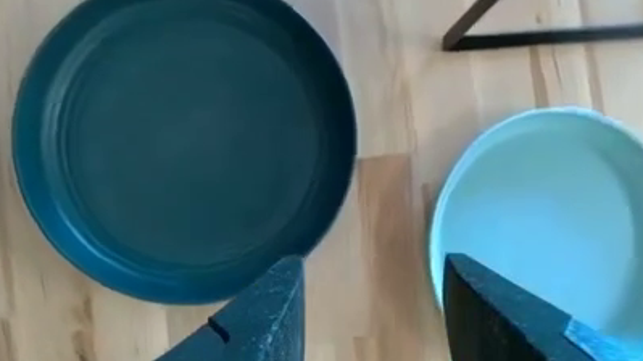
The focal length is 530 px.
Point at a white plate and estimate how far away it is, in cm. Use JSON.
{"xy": [556, 210], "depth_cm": 36.9}
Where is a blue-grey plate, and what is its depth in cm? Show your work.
Position in the image: (184, 121)
Edges: (34, 218), (329, 50)
Apparent size = √((329 − 34)² + (218 − 50)²) = 339 px
Real size ≈ 19.8 cm
Depth = focal length × real size / apparent size = 530 × 19.8 / 339 = 31.0 cm
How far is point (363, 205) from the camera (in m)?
0.351
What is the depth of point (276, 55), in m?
0.334
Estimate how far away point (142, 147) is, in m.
0.325
